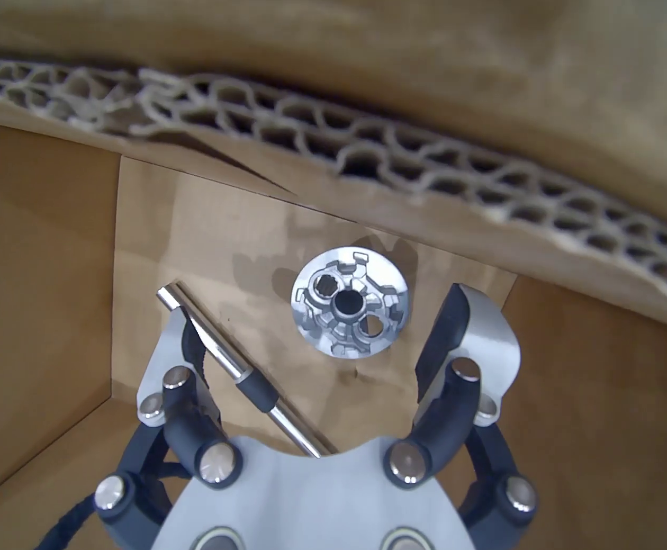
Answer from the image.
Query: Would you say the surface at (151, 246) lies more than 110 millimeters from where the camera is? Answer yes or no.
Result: Yes
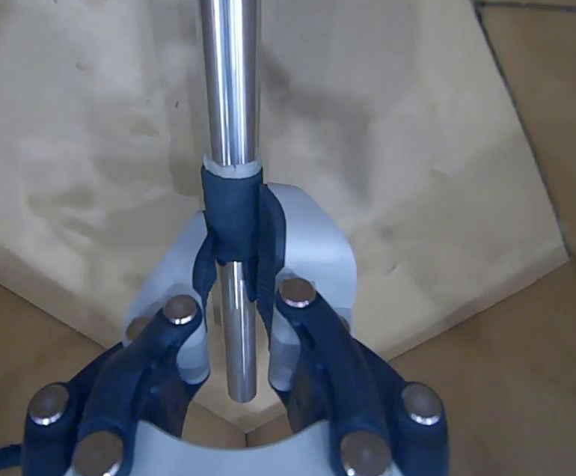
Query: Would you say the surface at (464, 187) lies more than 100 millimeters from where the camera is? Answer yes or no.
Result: Yes
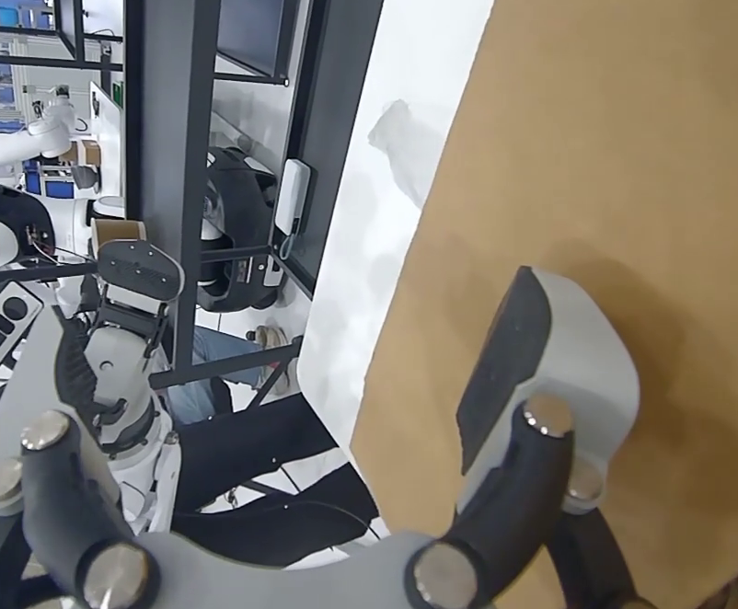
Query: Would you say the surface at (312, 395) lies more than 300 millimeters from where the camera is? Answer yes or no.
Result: Yes
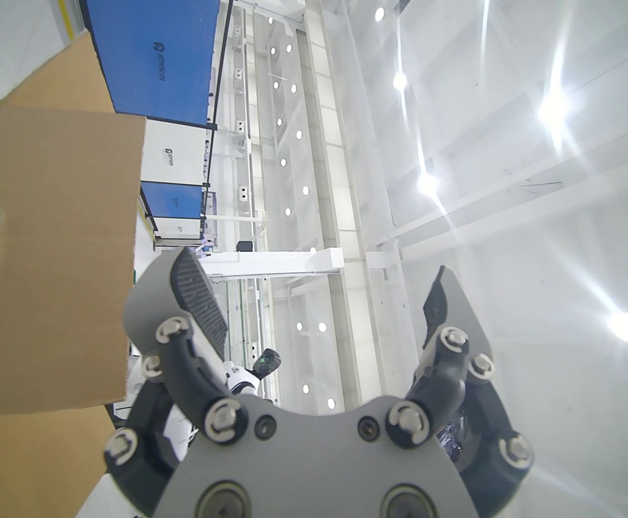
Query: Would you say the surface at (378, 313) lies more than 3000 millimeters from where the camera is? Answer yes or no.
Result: Yes
